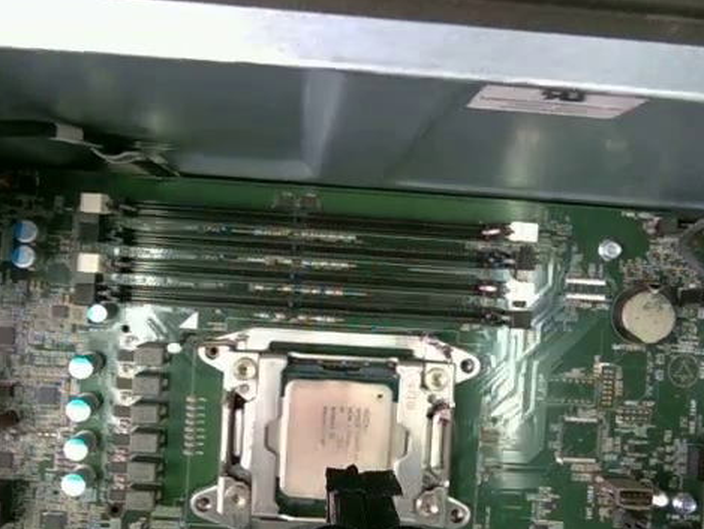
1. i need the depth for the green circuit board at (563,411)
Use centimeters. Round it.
23 cm
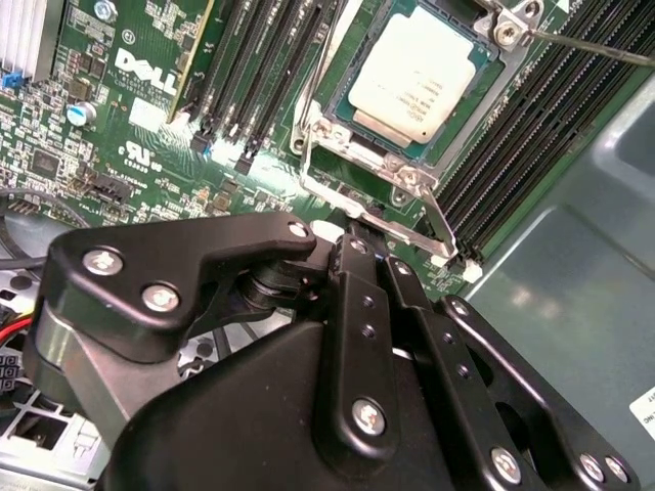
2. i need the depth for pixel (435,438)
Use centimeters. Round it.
8 cm
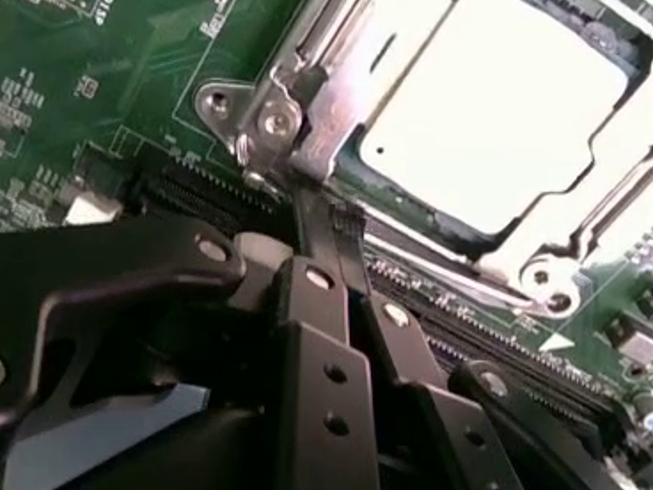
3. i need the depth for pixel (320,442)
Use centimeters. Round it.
8 cm
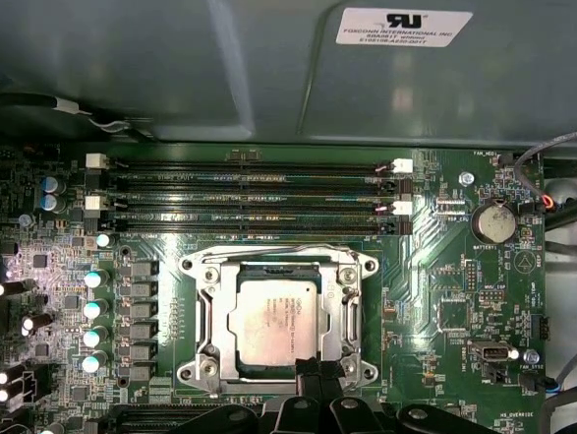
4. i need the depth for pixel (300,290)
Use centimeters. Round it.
19 cm
